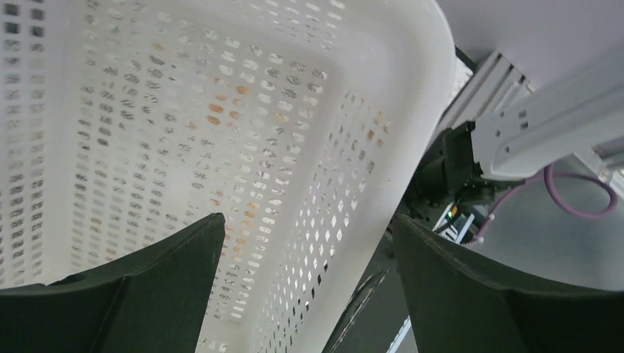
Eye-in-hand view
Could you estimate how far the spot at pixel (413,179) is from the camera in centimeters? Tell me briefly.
Maybe 46 cm.
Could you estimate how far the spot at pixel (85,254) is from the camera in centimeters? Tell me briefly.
Maybe 28 cm.
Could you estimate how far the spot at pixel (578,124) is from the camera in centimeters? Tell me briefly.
Maybe 22 cm.
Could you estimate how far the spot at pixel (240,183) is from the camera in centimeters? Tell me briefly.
Maybe 25 cm.
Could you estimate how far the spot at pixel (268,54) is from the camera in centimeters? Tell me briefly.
Maybe 21 cm.
